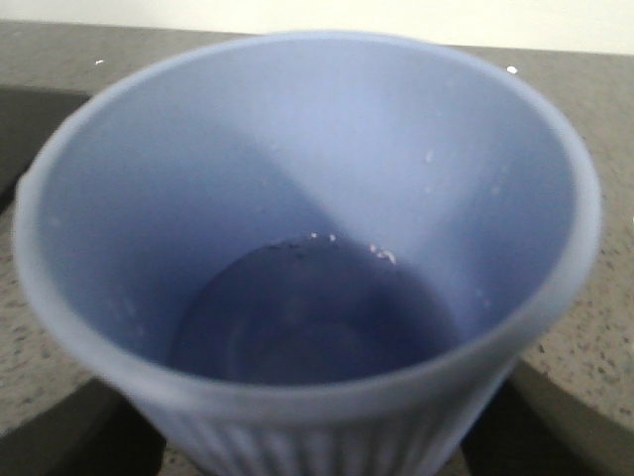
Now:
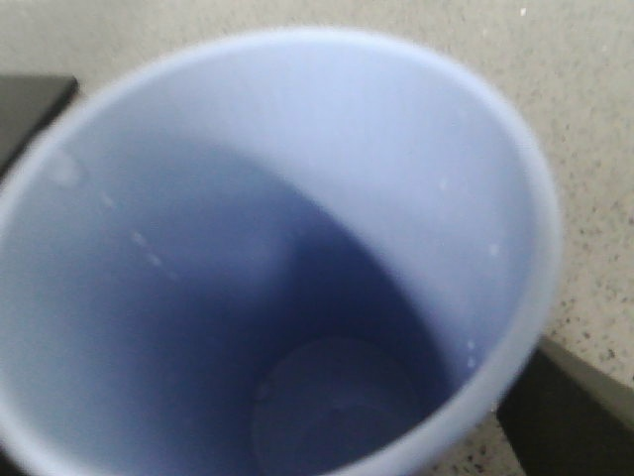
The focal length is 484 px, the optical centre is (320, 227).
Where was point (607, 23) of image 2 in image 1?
[582, 82]
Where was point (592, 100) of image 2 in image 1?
[584, 142]
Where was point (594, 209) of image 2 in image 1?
[605, 229]
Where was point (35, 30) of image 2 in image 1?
[34, 50]
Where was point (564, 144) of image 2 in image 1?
hidden
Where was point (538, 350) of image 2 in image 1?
on the gripper
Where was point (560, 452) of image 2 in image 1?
on the gripper
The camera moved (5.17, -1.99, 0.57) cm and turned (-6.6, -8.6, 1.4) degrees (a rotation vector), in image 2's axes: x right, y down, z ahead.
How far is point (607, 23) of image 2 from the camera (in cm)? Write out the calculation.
Same point in image 1: (582, 82)
Lens distortion: small
Without the rotation = (582, 82) rotated by (6.6, 8.6, -1.4) degrees = (696, -9)
Disparity in x = 696 - 607 = 89 px
Pixels from centre = 696 - 320 = 376 px
Depth = (focal length · move right - pixels from centre · move ahead) / disparity = (484 · 5.17 - 376 · 0.57) / 89 = (2502.28 - 214.32) / 89 = 2287.96 / 89 = 25.7 cm
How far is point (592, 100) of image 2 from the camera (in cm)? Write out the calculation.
Same point in image 1: (584, 142)
Lens distortion: small
Without the rotation = (584, 142) rotated by (6.6, 8.6, -1.4) degrees = (695, 62)
Disparity in x = 695 - 592 = 103 px
Pixels from centre = 695 - 320 = 375 px
Depth = (focal length · move right - pixels from centre · move ahead) / disparity = (484 · 5.17 - 375 · 0.57) / 103 = (2502.28 - 213.75) / 103 = 2288.53 / 103 = 22.2 cm
